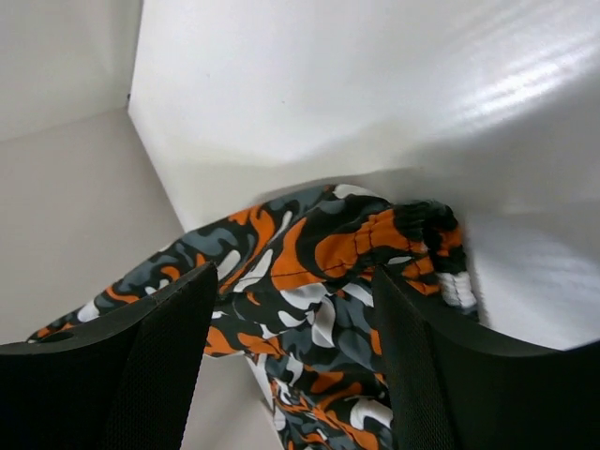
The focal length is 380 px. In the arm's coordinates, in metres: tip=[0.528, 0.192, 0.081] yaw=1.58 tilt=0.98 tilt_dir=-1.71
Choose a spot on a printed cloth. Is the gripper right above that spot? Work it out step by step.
Printed cloth: pixel (325, 393)
Spot straight below the gripper: (385, 228)
Offset right in the image: about -0.027 m
Offset up in the image: about -0.217 m
Image right, in the arm's axes = (cos(yaw), sin(yaw)) = (cos(1.58), sin(1.58)) = (-0.009, 1.000)
Image up, in the arm's axes = (-sin(yaw), cos(yaw)) = (-1.000, -0.009)
Move = offset right * image right + offset up * image up = -0.027 * (-0.009, 1.000) + (-0.217) * (-1.000, -0.009) = (0.217, -0.025) m
Goal = tip + move = (0.528, 0.192) + (0.217, -0.025) = (0.745, 0.167) m
Distance to move = sqrt(0.217^2 + (-0.025)^2) = 0.218 m
Lined up (within 0.02 m)? 0.218 >= 0.02, so no
